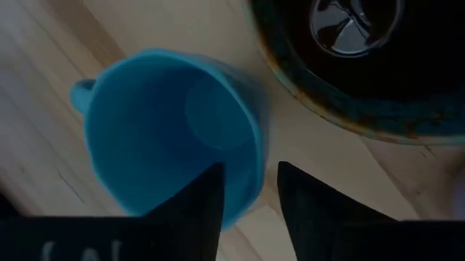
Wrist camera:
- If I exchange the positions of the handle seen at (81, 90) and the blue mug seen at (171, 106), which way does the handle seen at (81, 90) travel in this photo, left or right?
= right
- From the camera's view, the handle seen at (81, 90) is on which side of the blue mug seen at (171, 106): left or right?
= left
